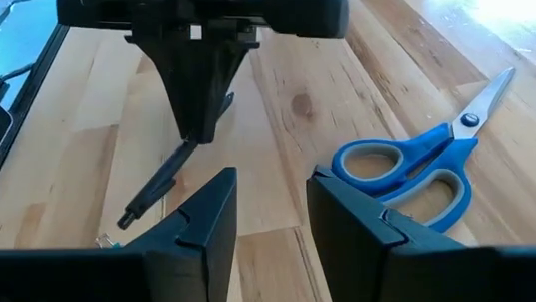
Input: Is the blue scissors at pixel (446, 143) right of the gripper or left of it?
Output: Right.
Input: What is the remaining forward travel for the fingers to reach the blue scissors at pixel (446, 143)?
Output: Around 101 millimeters.
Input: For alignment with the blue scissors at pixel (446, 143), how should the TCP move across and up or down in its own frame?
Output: Right: 122 millimeters, down: 30 millimeters.
